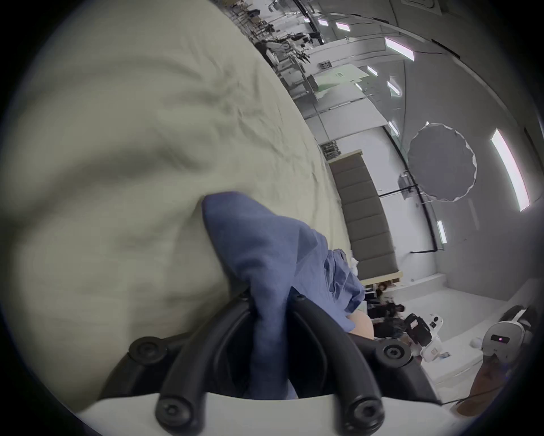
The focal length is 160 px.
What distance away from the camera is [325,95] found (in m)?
3.09

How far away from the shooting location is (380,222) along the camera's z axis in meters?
1.09

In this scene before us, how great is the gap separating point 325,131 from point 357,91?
4.976ft

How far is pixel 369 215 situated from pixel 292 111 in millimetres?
988

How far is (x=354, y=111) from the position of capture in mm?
2577

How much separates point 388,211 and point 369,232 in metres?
7.46

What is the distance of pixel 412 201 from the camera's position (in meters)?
6.00

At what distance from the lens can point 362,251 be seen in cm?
111.2

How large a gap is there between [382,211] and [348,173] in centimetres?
47.1

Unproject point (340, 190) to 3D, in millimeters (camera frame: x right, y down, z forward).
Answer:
(611, -255, 1350)

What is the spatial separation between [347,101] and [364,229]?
324.9 centimetres

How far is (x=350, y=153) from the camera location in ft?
4.56

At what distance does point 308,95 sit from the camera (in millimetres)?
3403

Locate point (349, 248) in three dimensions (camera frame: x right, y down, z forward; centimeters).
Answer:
(53.9, 20.6, 103.3)

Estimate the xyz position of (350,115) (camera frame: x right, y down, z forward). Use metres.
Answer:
(1.606, -2.100, 2.607)

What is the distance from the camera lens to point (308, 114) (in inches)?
125.64

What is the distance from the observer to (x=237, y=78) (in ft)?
0.70
